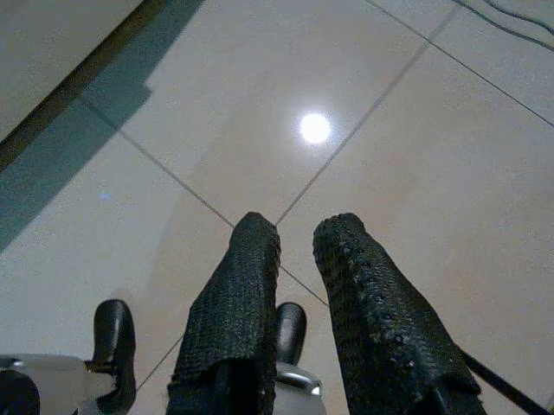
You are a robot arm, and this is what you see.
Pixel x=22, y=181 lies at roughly 691 mm from the camera.
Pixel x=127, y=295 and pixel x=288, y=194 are 363 mm apart.
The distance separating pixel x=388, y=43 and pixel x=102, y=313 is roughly 796 mm.
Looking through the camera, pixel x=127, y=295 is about 658 mm away.
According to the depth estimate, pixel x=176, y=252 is 683 mm from the camera.
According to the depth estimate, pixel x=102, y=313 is 640 mm from the camera.
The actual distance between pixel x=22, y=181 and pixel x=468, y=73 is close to 948 mm.
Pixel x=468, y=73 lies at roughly 750 mm from the camera.
